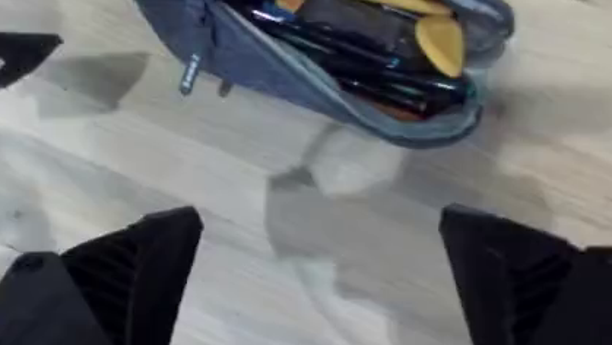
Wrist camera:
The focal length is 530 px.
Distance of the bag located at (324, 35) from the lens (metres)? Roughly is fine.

0.34

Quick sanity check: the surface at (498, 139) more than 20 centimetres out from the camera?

yes

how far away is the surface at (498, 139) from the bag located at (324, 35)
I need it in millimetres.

136

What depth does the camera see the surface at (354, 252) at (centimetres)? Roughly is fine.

38

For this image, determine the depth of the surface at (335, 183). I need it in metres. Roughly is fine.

0.38

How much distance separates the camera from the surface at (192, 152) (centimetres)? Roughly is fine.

40

